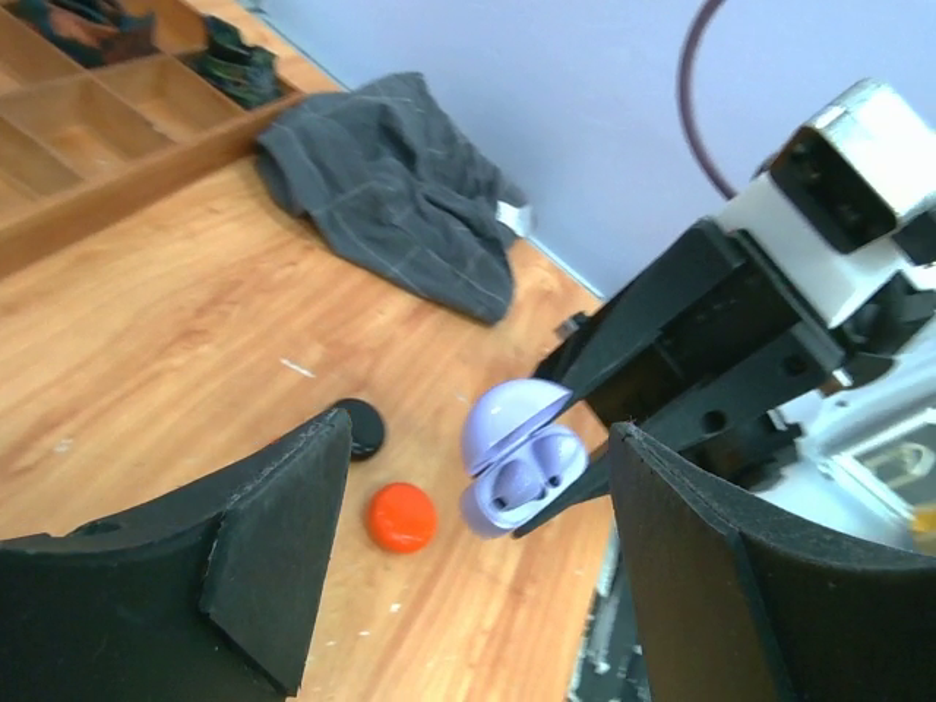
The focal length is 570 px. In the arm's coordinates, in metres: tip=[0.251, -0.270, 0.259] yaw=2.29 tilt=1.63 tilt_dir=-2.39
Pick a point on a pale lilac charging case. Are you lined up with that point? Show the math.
Pale lilac charging case: pixel (521, 459)
Where the gripper would land if it went straight down: (260, 662)
Error right in the image: about 0.029 m
Error up in the image: about 0.013 m
Image right, in the arm's axes = (cos(yaw), sin(yaw)) = (cos(2.29), sin(2.29)) = (-0.659, 0.752)
Image up, in the arm's axes = (-sin(yaw), cos(yaw)) = (-0.752, -0.659)
Move = error right * image right + error up * image up = 0.029 * (-0.659, 0.752) + 0.013 * (-0.752, -0.659) = (-0.029, 0.013) m
Goal = tip + move = (0.251, -0.270) + (-0.029, 0.013) = (0.222, -0.257) m
Distance to move = sqrt((-0.029)^2 + 0.013^2) = 0.032 m
Lined up (within 0.02 m)? 0.032 >= 0.02, so no
